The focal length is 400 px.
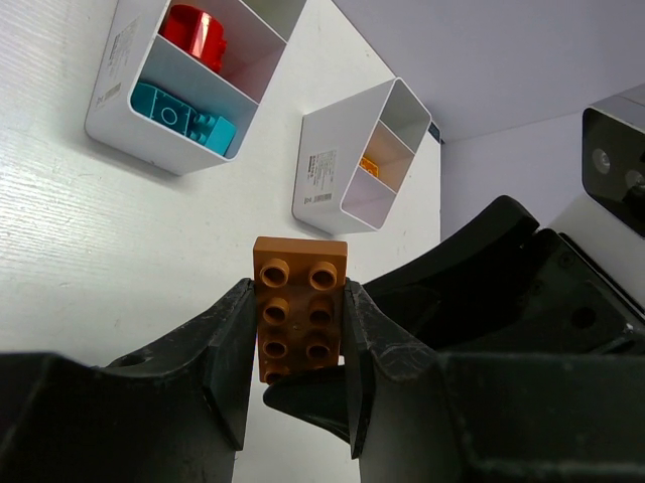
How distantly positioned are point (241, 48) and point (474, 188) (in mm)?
701

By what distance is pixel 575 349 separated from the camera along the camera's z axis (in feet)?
0.39

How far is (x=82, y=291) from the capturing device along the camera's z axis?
290 millimetres

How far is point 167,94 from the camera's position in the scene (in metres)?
0.31

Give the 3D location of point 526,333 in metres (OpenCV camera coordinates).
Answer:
(0.071, 0.029, 0.131)

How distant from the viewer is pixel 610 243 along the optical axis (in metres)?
0.15

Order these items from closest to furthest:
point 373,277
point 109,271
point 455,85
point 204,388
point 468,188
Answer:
point 204,388 < point 109,271 < point 373,277 < point 455,85 < point 468,188

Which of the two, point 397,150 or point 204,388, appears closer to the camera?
point 204,388

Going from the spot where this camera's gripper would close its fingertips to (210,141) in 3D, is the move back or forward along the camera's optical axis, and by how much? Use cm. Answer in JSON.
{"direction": "forward", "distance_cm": 16.7}

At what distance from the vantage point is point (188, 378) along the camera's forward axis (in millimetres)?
68

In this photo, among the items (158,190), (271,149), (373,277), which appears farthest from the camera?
(373,277)

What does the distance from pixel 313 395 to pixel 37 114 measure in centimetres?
27.9

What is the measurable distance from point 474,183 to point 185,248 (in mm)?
727

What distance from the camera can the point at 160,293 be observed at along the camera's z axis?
1.111 ft

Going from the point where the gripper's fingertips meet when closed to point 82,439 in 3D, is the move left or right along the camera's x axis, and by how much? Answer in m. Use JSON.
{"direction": "left", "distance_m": 0.021}

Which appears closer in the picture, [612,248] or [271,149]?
[612,248]

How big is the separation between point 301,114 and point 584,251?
16.15 inches

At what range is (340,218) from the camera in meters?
0.46

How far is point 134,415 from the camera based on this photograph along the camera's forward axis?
0.168 ft

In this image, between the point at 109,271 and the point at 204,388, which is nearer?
the point at 204,388

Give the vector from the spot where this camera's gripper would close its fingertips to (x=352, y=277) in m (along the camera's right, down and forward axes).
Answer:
(0.059, 0.029, 0.420)

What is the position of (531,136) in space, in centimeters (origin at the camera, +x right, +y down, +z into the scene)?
(46.2, -23.3, 83.7)

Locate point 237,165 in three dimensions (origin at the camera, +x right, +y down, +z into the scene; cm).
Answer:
(-8.2, -8.4, 41.7)

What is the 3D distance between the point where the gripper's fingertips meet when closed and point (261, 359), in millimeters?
32

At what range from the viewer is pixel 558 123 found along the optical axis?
80.8 centimetres

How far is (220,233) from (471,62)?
0.56m

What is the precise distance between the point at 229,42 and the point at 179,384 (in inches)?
12.66
